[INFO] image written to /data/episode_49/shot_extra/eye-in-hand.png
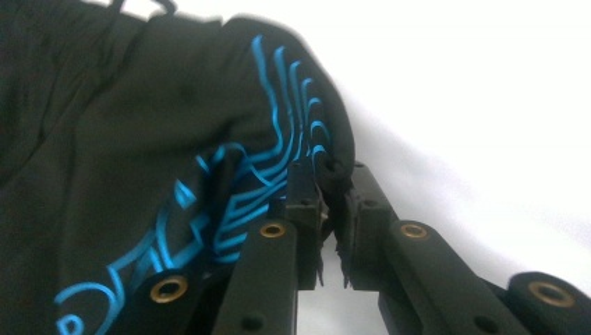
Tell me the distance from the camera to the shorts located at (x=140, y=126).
The distance from the camera to the shorts located at (x=140, y=126) comes out to 17.2 cm.
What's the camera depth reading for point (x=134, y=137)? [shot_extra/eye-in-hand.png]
The distance between the lens and point (x=134, y=137) is 16.9 cm.
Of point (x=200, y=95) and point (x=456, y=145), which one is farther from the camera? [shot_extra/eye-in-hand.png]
Comparing point (x=200, y=95) and point (x=456, y=145), the more distant object is point (x=200, y=95).
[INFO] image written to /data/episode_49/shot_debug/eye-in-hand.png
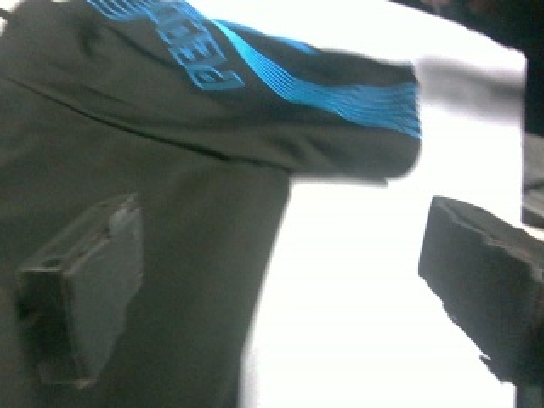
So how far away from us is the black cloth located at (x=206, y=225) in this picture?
Measured from the camera, the black cloth located at (x=206, y=225) is 20.8 cm away.
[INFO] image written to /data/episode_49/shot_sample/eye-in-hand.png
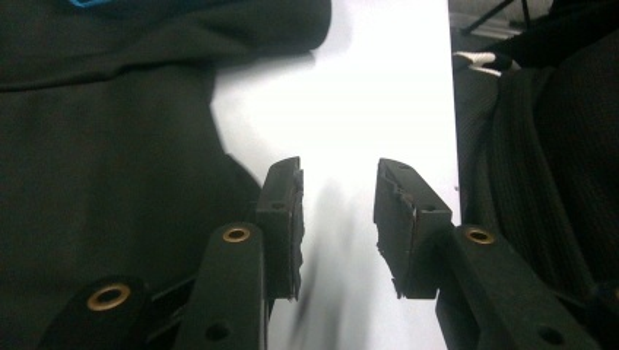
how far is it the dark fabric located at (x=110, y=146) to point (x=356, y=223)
The distance separating the dark fabric located at (x=110, y=146) and point (x=356, y=223) is roughly 13.0 cm.
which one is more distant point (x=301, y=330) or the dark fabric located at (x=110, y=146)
Checking point (x=301, y=330) against the dark fabric located at (x=110, y=146), the farther from the camera turns out to be the dark fabric located at (x=110, y=146).
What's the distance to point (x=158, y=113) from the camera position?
The distance from the camera to point (x=158, y=113) is 16.9 cm.
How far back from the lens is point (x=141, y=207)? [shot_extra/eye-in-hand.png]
The camera sees point (x=141, y=207) at a depth of 15.3 cm.
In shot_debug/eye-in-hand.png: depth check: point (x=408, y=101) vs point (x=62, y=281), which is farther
Comparing how far point (x=408, y=101) and point (x=62, y=281) are from the camera, the farther is point (x=408, y=101).
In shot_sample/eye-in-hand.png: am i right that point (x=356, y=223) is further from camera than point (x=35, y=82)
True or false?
false
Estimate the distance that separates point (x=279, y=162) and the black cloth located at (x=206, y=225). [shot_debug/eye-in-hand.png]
Point (x=279, y=162) and the black cloth located at (x=206, y=225) sit about 7.1 cm from each other.
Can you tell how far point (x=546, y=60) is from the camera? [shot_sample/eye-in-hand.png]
The camera sees point (x=546, y=60) at a depth of 26.7 cm.
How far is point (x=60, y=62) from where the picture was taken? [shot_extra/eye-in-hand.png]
Along the camera's viewing axis, point (x=60, y=62) is 20.8 cm out.
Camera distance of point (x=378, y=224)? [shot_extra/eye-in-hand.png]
Point (x=378, y=224) appears at a camera distance of 7.3 cm.
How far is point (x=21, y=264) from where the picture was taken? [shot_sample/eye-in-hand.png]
In camera coordinates, point (x=21, y=264) has a depth of 13.4 cm.
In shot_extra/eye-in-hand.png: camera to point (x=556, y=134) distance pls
The estimated depth of point (x=556, y=134) from the camera is 12.6 cm.
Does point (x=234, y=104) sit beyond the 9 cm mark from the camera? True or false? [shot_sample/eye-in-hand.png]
true
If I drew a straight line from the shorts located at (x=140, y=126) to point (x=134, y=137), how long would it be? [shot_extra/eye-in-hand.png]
Going straight from the shorts located at (x=140, y=126) to point (x=134, y=137) covers 0.7 cm.
